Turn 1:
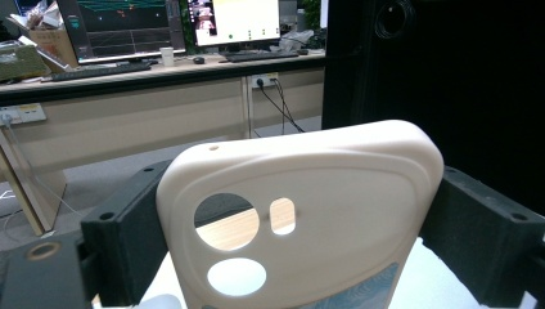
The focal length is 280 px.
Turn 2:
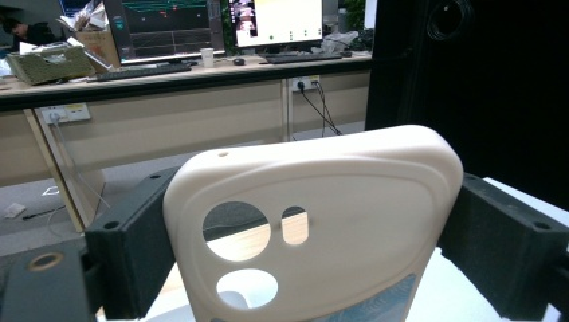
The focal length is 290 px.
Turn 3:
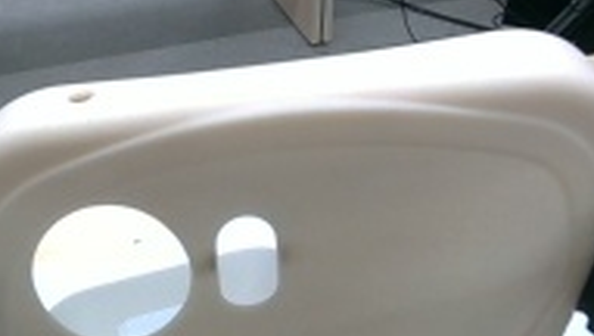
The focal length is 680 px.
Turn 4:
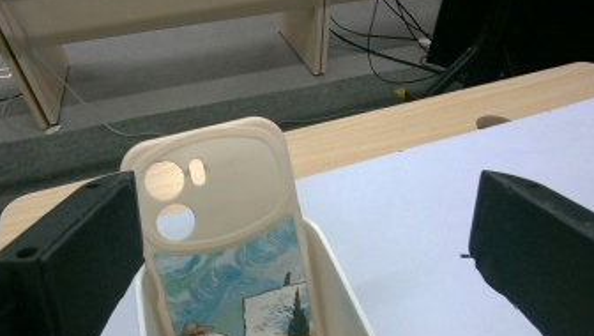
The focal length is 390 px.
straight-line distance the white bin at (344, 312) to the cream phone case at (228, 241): 6.7 centimeters.
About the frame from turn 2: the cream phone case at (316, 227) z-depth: 8.1 centimeters.
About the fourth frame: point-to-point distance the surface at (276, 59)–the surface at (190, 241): 188.3 centimeters.
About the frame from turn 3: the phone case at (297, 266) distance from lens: 8.2 centimeters.
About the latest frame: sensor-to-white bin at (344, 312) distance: 19.3 centimeters.
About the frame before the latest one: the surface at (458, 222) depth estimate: 8.4 centimeters.
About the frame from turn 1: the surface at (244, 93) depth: 165.7 centimeters.
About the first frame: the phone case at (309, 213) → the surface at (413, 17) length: 129.7 centimeters.
